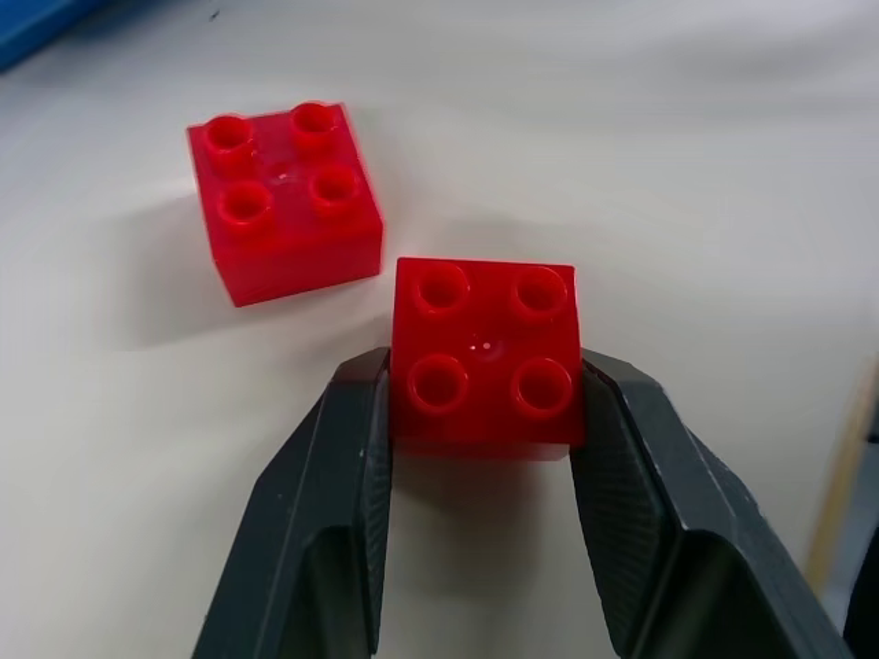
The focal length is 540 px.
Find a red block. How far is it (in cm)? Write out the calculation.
Pixel: (484, 353)
Edges: (391, 355), (582, 362)
Size in pixels = √((582 − 391)² + (362 − 355)²) = 191 px
Physical size ≈ 3.3 cm
Distance from the camera = focal length × physical size / size in pixels = 540 × 3.3 / 191 = 9.3 cm
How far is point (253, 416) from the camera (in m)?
0.110
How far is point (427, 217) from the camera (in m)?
0.127
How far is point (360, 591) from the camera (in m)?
0.067
